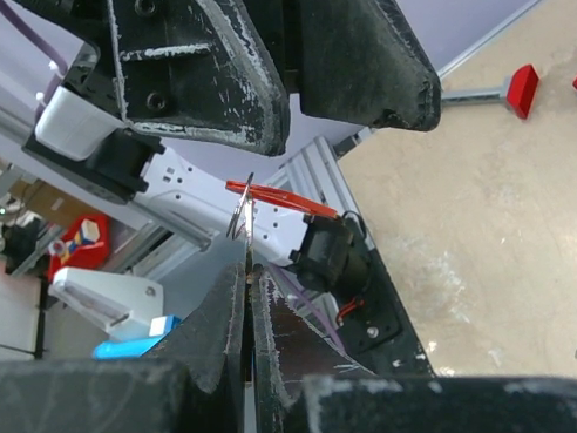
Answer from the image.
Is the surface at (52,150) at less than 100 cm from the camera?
yes
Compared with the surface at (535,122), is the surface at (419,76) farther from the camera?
no
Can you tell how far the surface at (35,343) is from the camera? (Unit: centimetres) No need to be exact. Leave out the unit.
281
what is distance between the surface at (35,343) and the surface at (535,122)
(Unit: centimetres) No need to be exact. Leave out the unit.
291
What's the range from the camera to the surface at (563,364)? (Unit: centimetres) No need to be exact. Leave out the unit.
52
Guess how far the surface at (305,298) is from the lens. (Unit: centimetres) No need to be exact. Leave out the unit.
74
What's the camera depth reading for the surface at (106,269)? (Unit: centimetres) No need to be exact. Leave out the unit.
120
